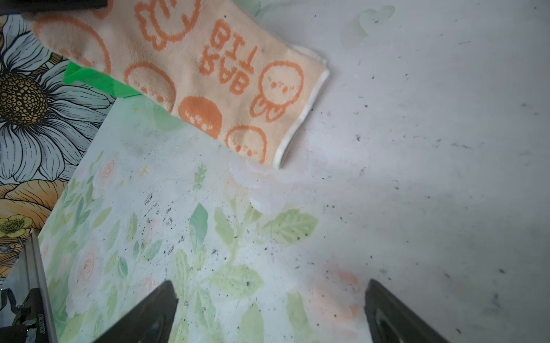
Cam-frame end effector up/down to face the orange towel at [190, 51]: Up.
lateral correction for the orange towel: 7.5 cm left.
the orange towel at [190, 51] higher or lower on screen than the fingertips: Higher.
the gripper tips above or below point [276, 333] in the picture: Above.
